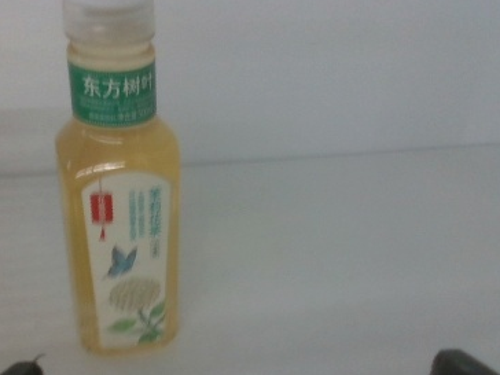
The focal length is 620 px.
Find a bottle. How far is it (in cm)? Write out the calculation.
Pixel: (117, 151)
Opposite edges: (59, 175), (179, 175)
Span in pixels = 179 - 59 = 120 px
True span ≈ 5.8 cm
Depth = focal length * true span / span in pixels = 620 * 5.8 / 120 = 30.0 cm
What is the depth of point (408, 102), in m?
0.58
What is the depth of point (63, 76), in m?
0.50
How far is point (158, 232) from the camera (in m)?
0.32
